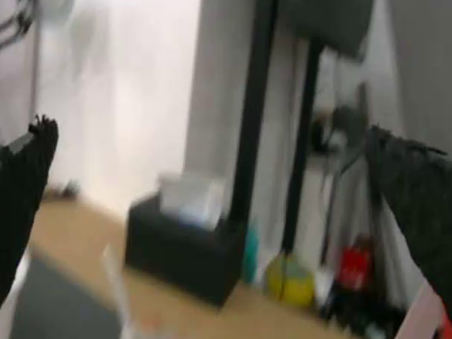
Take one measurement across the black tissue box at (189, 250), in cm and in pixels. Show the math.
Physical size ≈ 22.6 cm
Edge pixels: (127, 230), (241, 268)
Size in pixels = sqrt((241 - 127)^2 + (268 - 230)^2) = 120 px
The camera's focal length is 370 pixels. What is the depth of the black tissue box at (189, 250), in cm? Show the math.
Depth = focal length * physical size / size in pixels = 370 * 22.6 / 120 = 69.7 cm
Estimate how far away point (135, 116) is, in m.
0.903
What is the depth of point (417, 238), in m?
0.095
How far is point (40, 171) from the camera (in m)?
0.109
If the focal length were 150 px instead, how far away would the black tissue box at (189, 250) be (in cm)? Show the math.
Depth = focal length * physical size / size in pixels = 150 * 22.6 / 120 = 28.2 cm
